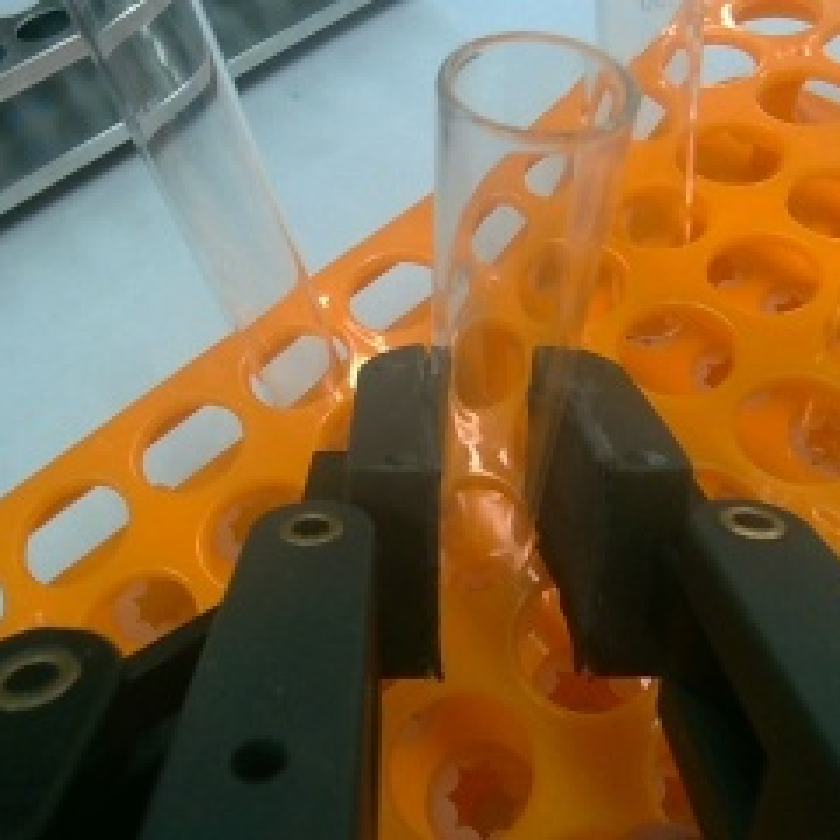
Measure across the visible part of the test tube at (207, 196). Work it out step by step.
Actual size ≈ 1.4 cm
Opposite edges: (172, 214), (260, 171)
Apparent size = √((260 - 172)² + (214 - 171)²) = 98 px
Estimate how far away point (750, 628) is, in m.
0.060
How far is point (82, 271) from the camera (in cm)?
23.0
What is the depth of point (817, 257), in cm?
12.8
